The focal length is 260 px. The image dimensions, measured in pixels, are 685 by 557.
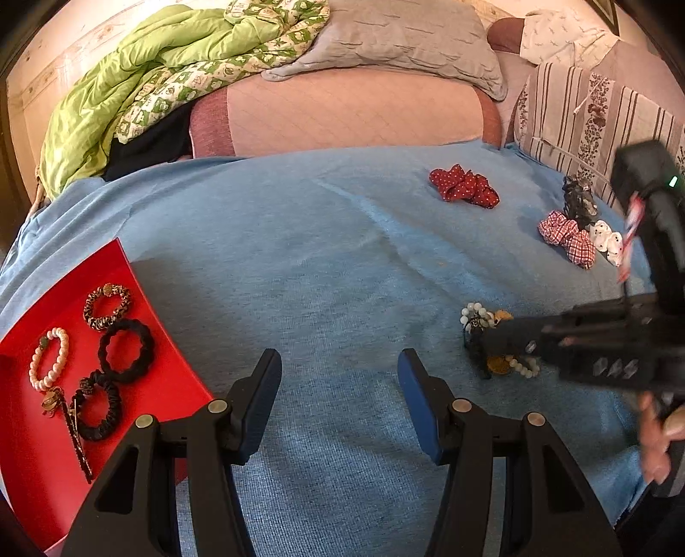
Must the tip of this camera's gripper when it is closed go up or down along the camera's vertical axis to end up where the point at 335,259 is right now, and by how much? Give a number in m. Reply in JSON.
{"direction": "up", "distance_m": 0.058}

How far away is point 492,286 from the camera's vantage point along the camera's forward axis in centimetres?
20.5

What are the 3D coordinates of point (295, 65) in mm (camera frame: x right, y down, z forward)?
(-94, -458, 397)

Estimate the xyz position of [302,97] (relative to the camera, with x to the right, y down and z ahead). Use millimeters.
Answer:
(-79, -390, 437)

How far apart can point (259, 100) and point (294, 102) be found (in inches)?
2.93

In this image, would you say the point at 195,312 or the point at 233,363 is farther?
the point at 195,312

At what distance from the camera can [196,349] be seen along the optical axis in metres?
0.162

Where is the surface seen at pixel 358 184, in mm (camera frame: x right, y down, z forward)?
(24, -138, 338)

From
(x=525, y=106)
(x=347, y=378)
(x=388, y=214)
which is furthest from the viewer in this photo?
(x=525, y=106)

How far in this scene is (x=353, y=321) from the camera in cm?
18.2

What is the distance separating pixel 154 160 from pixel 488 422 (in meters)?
0.688

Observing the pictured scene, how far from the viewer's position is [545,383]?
0.449 feet

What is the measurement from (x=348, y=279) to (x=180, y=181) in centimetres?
36.9

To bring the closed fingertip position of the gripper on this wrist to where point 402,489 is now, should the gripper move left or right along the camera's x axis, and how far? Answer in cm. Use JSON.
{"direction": "right", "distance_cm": 3.2}

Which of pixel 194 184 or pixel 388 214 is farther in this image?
pixel 194 184

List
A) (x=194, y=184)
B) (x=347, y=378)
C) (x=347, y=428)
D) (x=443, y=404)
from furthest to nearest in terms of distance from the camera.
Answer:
(x=194, y=184) → (x=347, y=378) → (x=347, y=428) → (x=443, y=404)

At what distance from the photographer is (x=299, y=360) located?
0.160 metres

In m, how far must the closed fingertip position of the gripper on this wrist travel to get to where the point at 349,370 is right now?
0.030

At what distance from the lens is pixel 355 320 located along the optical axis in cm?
18.3

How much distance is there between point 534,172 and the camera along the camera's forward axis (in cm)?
43.5

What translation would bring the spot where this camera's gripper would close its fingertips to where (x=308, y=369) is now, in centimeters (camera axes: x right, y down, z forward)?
(-1.9, 1.7, 2.5)

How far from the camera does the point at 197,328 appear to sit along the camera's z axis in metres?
0.174

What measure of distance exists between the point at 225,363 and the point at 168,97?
564mm

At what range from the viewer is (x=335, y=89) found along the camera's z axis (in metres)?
0.444

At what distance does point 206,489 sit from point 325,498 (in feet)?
0.279

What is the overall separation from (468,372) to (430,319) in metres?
0.049

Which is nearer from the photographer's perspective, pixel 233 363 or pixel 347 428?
pixel 347 428
